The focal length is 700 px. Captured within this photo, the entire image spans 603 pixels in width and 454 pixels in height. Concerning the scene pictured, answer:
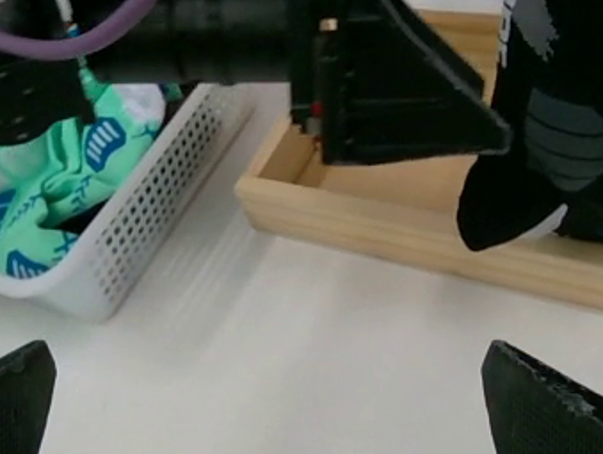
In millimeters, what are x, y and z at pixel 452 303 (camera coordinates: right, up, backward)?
(105, -53, -485)

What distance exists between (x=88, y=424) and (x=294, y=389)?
15.6 cm

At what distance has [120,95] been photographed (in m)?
0.568

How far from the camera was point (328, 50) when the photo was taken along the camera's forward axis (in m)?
0.297

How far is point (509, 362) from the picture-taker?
134 mm

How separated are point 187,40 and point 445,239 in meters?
0.228

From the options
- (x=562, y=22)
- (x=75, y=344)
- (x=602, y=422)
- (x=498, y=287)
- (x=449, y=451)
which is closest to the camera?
(x=602, y=422)

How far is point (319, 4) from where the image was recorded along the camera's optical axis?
30.6 centimetres

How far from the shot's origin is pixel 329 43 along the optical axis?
29.7cm

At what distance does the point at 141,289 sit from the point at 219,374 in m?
0.118

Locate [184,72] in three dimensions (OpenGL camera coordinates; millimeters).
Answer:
(-58, 76, -343)

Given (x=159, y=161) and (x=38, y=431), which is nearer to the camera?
(x=38, y=431)

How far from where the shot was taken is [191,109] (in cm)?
53.7

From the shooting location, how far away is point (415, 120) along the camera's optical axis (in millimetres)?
314

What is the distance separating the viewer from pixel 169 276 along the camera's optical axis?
570 millimetres

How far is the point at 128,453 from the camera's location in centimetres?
47.2

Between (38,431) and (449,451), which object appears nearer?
(38,431)

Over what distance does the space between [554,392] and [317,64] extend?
0.704 feet

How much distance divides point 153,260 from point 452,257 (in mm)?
252

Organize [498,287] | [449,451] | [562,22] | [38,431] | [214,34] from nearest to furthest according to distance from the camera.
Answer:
[38,431], [562,22], [214,34], [449,451], [498,287]

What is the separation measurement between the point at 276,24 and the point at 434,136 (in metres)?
0.087

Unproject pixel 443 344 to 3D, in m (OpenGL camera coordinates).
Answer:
(0.095, -0.079, -0.466)

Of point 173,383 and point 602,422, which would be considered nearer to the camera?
point 602,422
